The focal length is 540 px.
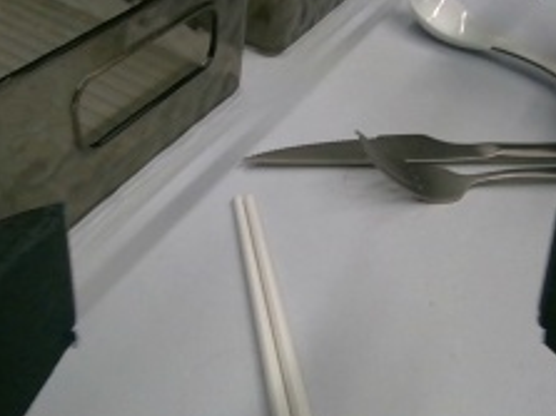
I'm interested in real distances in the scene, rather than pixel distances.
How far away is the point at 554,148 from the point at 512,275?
3.58 inches

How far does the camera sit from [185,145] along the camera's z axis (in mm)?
254

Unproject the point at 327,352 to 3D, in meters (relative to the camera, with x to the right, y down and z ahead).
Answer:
(0.017, 0.051, 0.192)

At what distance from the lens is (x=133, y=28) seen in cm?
18.5

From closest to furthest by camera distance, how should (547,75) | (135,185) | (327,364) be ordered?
(327,364)
(135,185)
(547,75)

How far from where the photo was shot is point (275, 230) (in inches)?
8.92

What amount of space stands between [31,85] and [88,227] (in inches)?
2.81

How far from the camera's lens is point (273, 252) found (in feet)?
0.717

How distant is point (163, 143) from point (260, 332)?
100 millimetres

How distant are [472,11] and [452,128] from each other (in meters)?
0.144

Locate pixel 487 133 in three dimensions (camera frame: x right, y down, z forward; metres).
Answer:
(0.111, -0.040, 0.290)

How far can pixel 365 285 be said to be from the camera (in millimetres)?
214

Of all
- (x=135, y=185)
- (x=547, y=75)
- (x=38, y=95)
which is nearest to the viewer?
(x=38, y=95)

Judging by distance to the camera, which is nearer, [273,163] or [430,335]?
[430,335]

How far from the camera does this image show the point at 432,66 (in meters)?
0.330

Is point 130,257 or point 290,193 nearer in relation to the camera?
point 130,257

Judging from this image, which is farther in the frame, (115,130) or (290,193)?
(290,193)

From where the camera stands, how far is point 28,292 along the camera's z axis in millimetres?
79

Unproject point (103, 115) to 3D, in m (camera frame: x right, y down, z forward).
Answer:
(-0.074, -0.039, 0.224)

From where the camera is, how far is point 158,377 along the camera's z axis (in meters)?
0.178

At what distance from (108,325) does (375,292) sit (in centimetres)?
10.0

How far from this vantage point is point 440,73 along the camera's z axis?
0.325m

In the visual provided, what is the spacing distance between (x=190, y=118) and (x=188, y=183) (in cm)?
3.6
